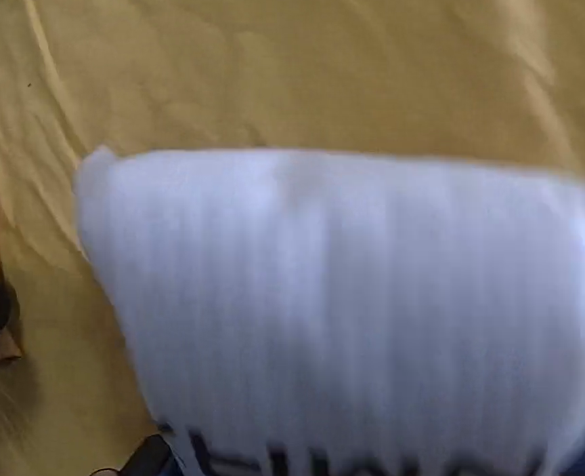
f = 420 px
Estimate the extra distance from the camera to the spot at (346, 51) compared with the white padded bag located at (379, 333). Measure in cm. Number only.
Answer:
3.6
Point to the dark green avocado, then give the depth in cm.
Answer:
Not found
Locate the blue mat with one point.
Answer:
Not in view
